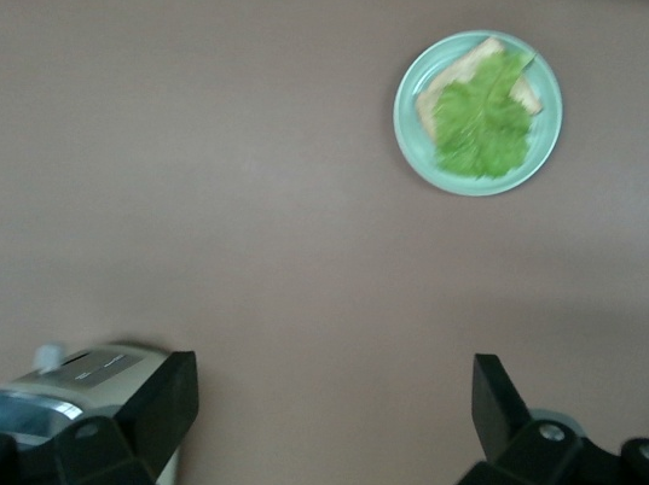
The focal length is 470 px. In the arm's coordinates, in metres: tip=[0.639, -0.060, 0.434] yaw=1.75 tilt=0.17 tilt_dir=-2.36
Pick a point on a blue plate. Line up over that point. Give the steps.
Blue plate: at (415, 142)
Going straight down, the gripper lands at: (390, 271)
Offset right in the picture ~ 0.035 m
Offset up in the picture ~ 0.158 m
Picture right, in the arm's axes = (cos(yaw), sin(yaw)) = (cos(1.75), sin(1.75)) = (-0.178, 0.984)
Picture up, in the arm's axes = (-sin(yaw), cos(yaw)) = (-0.984, -0.178)
Move = offset right * picture right + offset up * picture up = 0.035 * (-0.178, 0.984) + 0.158 * (-0.984, -0.178) = (-0.162, 0.006) m
New position = tip + move = (0.639, -0.060) + (-0.162, 0.006) = (0.477, -0.054) m
Distance to move = sqrt((-0.162)**2 + 0.006**2) = 0.162 m
Lined up before the move (within 0.02 m)? 0.162 >= 0.02, so no
